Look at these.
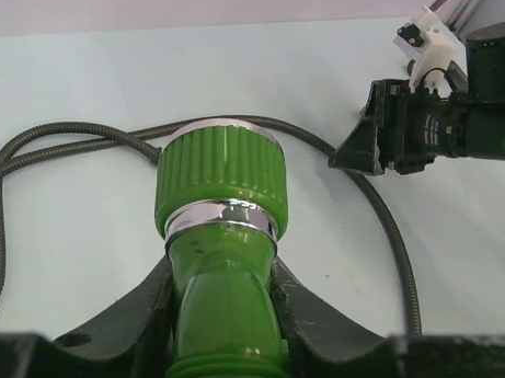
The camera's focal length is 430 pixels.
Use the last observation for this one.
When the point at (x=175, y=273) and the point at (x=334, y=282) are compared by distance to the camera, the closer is the point at (x=175, y=273).
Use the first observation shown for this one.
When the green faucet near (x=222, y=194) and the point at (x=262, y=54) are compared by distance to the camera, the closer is the green faucet near (x=222, y=194).
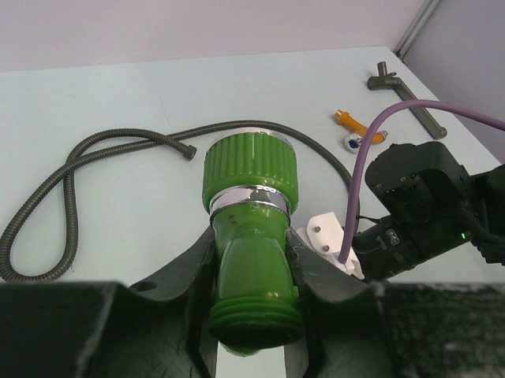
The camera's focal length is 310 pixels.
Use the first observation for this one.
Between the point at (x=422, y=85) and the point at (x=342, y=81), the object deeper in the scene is the point at (x=342, y=81).
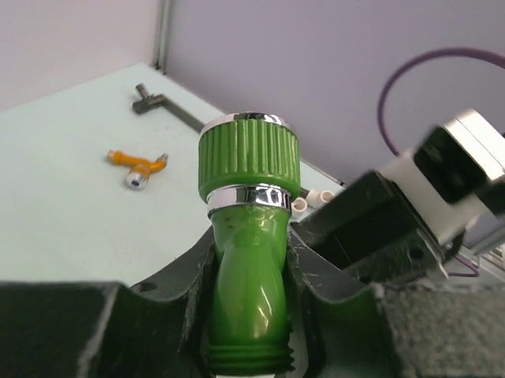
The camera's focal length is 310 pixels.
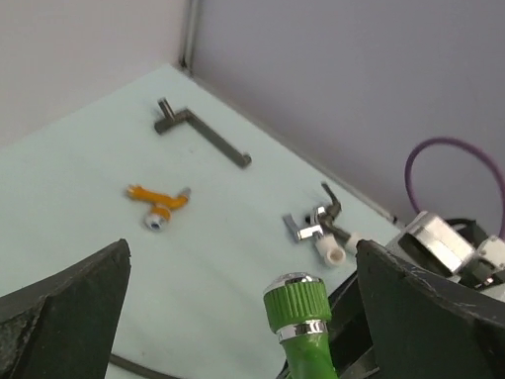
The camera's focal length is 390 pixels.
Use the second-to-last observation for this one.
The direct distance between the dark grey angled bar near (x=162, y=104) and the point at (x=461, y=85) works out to 0.666 metres.
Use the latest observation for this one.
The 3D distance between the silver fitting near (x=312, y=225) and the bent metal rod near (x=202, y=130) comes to 0.315 metres.
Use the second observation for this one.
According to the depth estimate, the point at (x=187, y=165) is 0.494 metres from the camera.
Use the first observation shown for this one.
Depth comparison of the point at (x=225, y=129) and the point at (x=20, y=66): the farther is the point at (x=20, y=66).
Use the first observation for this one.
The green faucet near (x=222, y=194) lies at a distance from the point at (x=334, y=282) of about 0.396 metres.
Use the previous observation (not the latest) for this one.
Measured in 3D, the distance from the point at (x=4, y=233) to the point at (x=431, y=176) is 0.559 metres.
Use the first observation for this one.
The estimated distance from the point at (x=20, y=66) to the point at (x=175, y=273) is 0.550 metres.
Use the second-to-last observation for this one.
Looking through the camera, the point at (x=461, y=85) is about 0.620 metres away.
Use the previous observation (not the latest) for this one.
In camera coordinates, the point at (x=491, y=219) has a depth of 0.732 metres.
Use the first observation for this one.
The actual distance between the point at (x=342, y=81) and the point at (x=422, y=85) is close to 0.254 metres.
